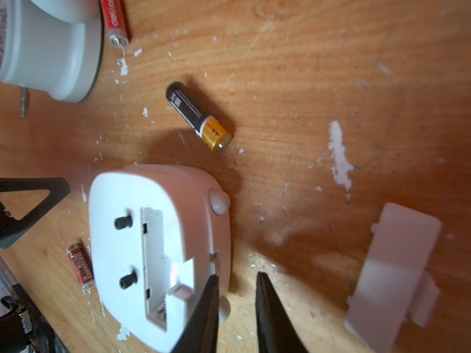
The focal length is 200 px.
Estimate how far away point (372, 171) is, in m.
0.082
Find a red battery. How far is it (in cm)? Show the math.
Location: (75, 253)
Edges: (72, 244), (88, 288)
Size in the image = sqrt((88 - 72)**2 + (288 - 244)**2) = 47 px
Real size ~ 5.0 cm
Depth = focal length * real size / size in the image = 200 * 5.0 / 47 = 21.3 cm
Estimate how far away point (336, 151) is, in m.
0.088
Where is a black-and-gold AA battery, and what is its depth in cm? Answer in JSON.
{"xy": [208, 129], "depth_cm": 10.7}
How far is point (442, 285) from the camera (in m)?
0.074
